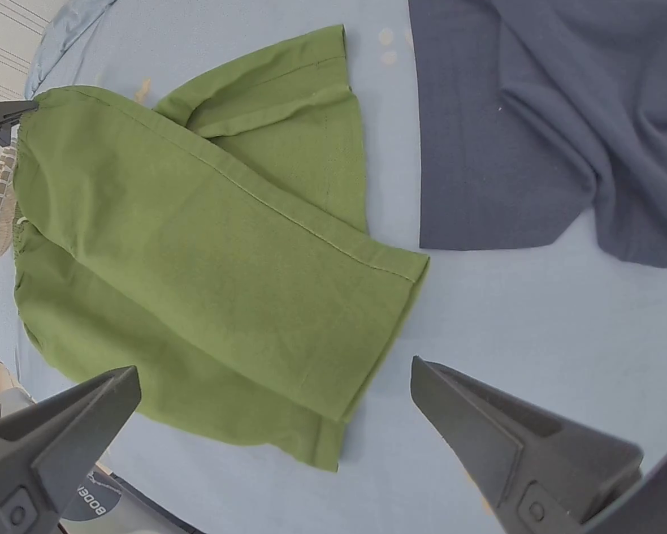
Who's farther from the camera here, the spot at x=393, y=157 or the spot at x=312, y=0? Return JSON. Answer: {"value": "spot at x=312, y=0"}
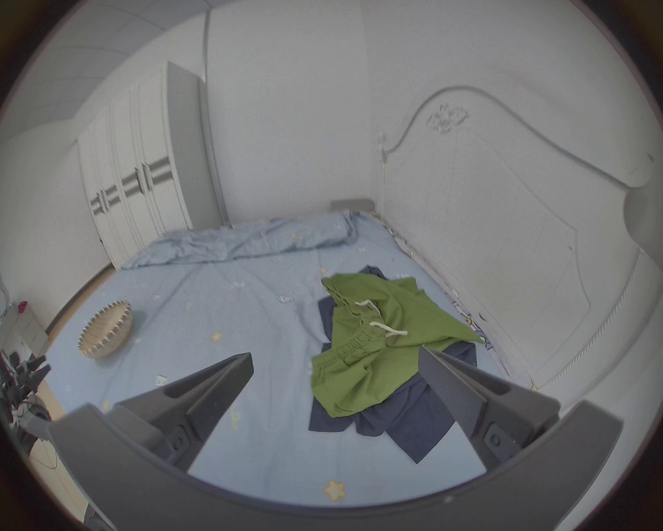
Who's farther from the camera here, the spot at x=400, y=113 or the spot at x=183, y=232? Return JSON. Answer: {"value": "spot at x=183, y=232"}
